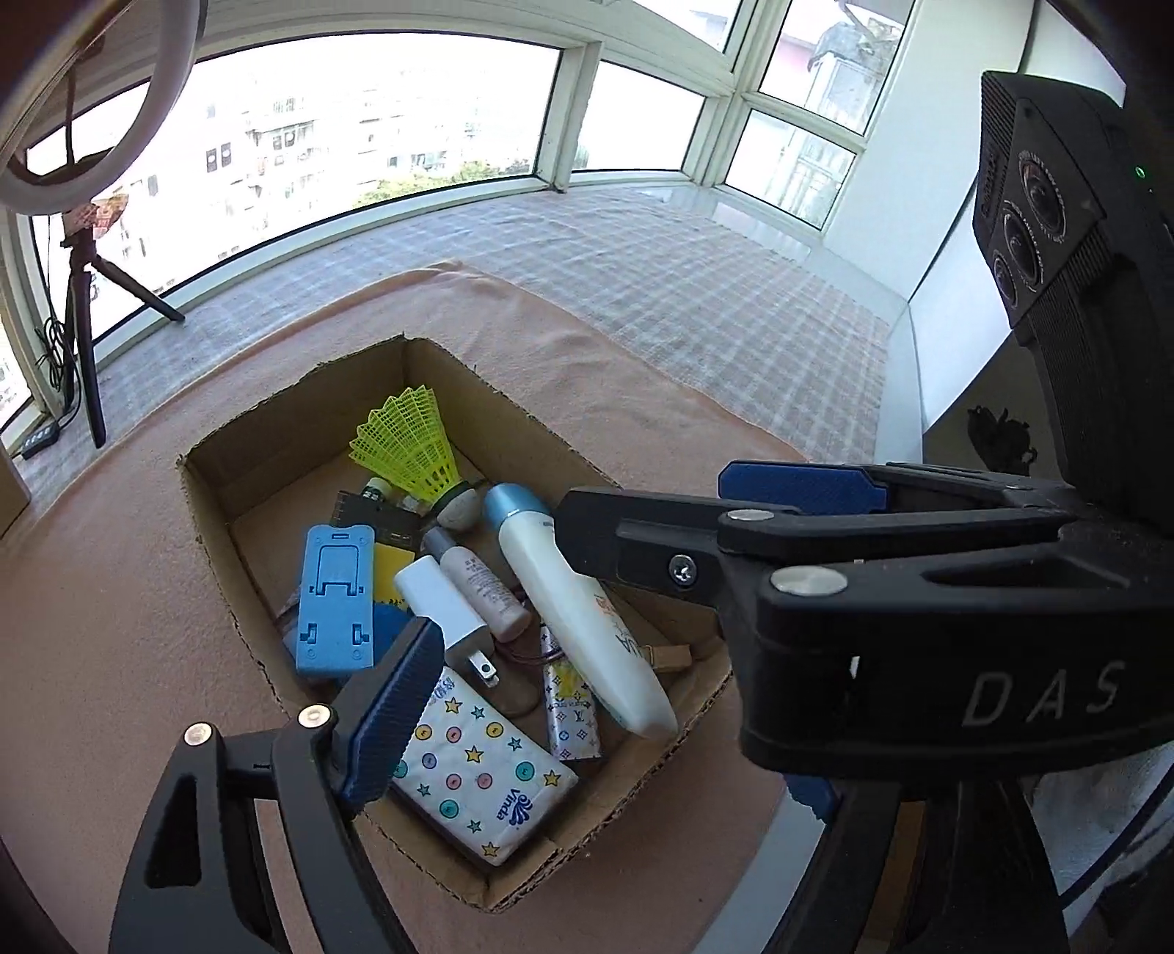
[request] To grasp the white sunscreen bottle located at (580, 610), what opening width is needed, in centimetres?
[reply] 2.7 centimetres
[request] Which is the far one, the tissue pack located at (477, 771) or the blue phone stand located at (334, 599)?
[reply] The blue phone stand
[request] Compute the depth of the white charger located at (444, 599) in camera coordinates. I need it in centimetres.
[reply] 18.8 centimetres
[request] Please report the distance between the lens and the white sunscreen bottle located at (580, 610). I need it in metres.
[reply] 0.175 metres
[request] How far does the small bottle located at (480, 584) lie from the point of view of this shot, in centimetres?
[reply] 21.0 centimetres
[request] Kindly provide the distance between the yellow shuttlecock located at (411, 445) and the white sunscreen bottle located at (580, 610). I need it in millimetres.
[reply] 132 millimetres
